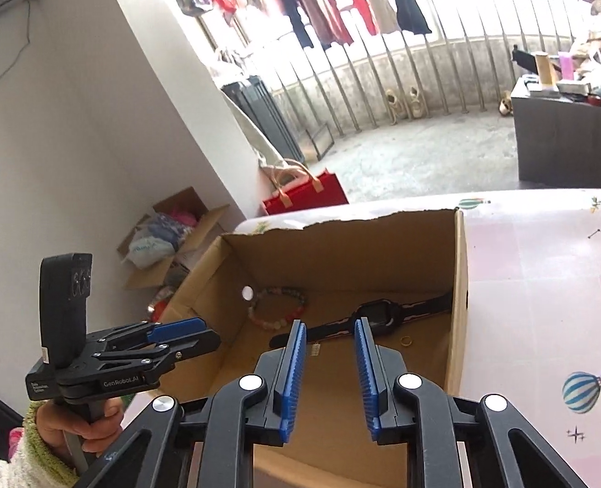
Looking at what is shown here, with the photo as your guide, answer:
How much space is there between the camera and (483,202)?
344mm

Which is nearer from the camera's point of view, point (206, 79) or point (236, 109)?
point (206, 79)

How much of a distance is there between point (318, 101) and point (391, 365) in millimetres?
2343

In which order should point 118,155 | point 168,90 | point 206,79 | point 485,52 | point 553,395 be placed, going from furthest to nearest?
point 485,52 > point 118,155 > point 206,79 > point 168,90 > point 553,395

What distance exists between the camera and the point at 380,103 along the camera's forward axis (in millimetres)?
1941

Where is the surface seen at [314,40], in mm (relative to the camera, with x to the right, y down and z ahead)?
(44, -1206, 1355)

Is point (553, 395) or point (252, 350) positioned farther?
point (252, 350)

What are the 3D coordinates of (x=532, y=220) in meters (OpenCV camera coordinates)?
(0.299, -0.036, 0.276)

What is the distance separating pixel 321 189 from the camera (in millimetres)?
1207

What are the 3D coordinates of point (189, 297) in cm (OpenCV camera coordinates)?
(-13.5, 6.2, 31.9)

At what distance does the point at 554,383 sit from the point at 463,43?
83.59 inches

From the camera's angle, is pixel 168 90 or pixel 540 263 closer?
pixel 540 263

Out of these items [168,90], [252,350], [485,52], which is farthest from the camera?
[485,52]

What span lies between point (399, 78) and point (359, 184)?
39.54 inches

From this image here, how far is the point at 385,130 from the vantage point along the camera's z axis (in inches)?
77.48

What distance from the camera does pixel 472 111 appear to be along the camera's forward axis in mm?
1664

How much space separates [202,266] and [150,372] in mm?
199

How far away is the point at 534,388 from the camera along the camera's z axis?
0.152 metres

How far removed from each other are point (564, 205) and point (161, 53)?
1.246 meters

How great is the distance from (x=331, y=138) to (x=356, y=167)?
65.8 cm

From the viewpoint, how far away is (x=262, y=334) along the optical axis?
0.355 meters

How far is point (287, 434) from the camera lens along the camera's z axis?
6.2 centimetres

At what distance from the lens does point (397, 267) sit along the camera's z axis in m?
0.270
